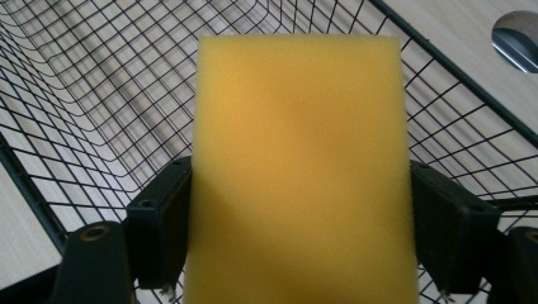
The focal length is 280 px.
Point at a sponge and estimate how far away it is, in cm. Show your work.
Position in the image: (301, 171)
Edges: (193, 169), (407, 169)
Apparent size = 407 − 193 = 214 px
Real size ≈ 6.2 cm
Depth = focal length × real size / apparent size = 280 × 6.2 / 214 = 8.1 cm
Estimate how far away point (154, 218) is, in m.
0.061
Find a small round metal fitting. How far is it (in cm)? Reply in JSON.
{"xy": [517, 42], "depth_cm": 21.6}
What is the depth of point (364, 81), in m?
0.082
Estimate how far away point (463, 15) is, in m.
0.198
